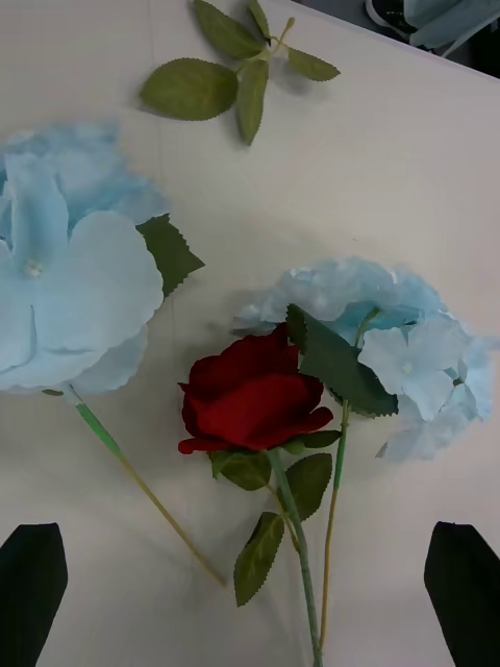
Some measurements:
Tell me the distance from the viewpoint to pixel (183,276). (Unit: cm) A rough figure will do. 25 centimeters.
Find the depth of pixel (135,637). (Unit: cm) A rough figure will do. 24 centimeters.
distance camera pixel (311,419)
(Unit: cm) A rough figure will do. 22 centimeters.
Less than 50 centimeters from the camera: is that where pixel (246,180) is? Yes.
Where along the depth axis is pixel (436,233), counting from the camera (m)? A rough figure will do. 0.39 meters.
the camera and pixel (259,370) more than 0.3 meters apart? No.
